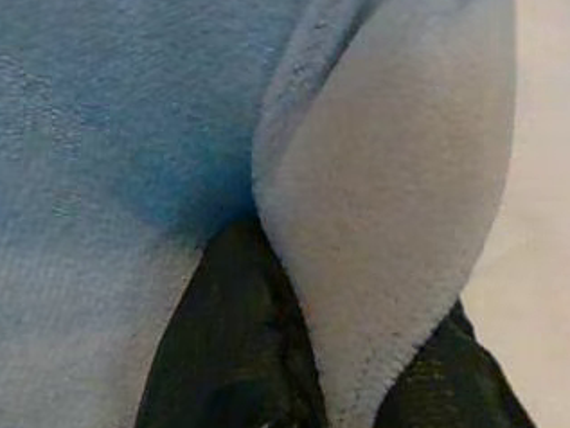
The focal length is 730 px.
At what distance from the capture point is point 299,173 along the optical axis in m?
0.082

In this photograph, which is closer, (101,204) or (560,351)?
(101,204)

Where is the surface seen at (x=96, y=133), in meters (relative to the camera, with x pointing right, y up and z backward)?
(-0.022, 0.009, -0.086)

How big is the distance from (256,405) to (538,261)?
30.9cm

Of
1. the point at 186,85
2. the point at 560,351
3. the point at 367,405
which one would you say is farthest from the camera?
the point at 560,351

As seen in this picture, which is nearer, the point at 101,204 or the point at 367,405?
the point at 367,405

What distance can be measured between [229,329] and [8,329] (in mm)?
29

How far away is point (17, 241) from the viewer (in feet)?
0.274

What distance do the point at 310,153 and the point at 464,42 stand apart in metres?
0.023

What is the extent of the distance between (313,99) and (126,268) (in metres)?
0.030

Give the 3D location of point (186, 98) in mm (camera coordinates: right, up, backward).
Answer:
(-12, 14, -88)

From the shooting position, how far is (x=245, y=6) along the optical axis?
3.41 inches

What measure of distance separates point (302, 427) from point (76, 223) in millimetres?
40

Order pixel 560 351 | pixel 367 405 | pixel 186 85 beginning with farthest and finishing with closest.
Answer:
pixel 560 351
pixel 186 85
pixel 367 405

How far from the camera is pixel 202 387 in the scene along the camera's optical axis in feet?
0.215

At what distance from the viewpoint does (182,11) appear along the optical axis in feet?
0.278

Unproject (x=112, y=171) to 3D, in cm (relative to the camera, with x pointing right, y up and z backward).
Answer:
(-2.1, 0.5, -8.8)

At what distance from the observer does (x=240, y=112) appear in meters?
0.089

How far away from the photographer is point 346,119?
0.269ft

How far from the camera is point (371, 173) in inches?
3.03

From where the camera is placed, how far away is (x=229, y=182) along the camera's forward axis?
92mm

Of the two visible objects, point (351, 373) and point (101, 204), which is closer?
point (351, 373)

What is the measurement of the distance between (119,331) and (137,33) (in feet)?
0.115
